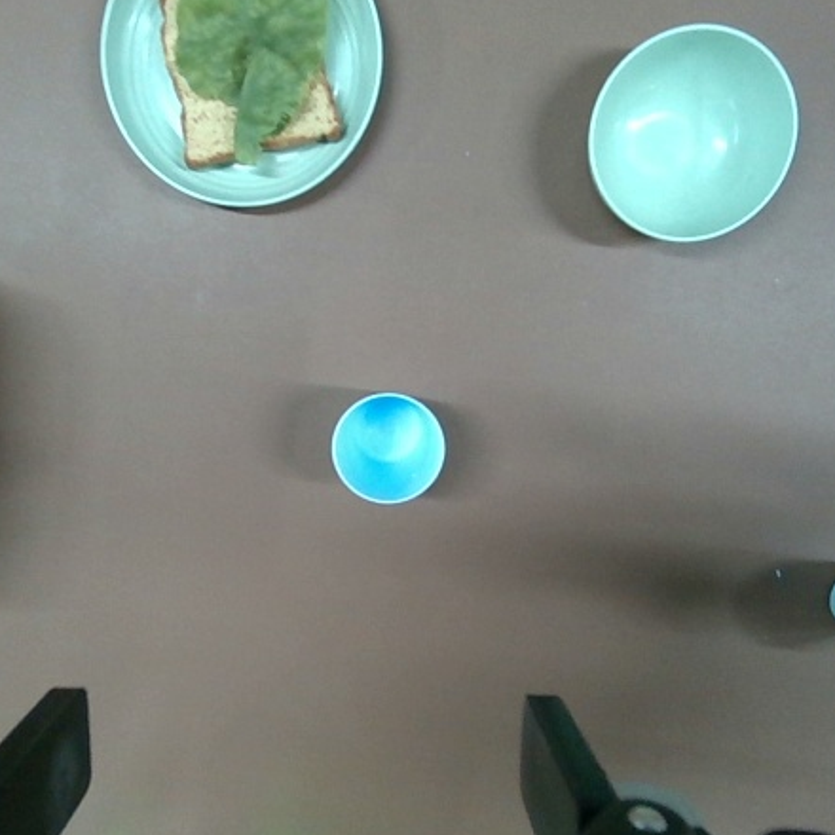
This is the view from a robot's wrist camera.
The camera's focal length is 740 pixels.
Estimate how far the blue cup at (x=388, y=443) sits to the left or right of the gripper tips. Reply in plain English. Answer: I'd say 1.5 inches right.
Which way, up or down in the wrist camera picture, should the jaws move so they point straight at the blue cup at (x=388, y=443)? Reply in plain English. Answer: Direction: up.
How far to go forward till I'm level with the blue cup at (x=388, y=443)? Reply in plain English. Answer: It's 16.7 inches.
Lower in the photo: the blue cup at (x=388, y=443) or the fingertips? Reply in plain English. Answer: In the photo, the fingertips appear lower than the blue cup at (x=388, y=443).
